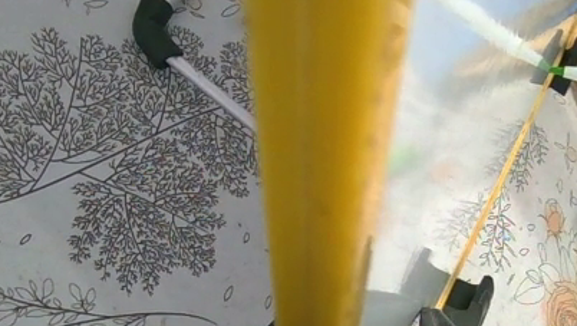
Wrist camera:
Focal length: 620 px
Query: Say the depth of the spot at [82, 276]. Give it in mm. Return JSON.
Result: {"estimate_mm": 192}
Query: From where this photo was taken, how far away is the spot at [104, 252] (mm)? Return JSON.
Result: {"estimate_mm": 198}
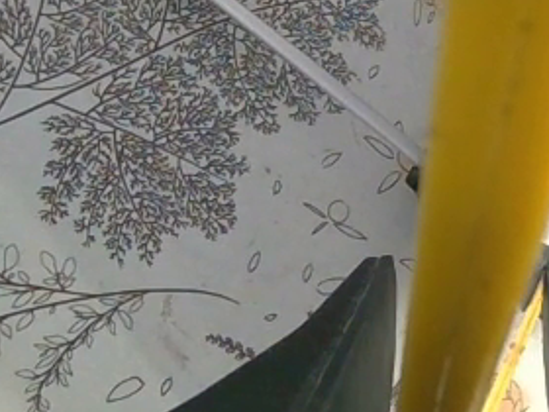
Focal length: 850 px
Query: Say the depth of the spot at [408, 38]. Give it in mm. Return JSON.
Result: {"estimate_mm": 262}
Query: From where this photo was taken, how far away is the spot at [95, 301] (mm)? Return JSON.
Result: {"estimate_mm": 206}
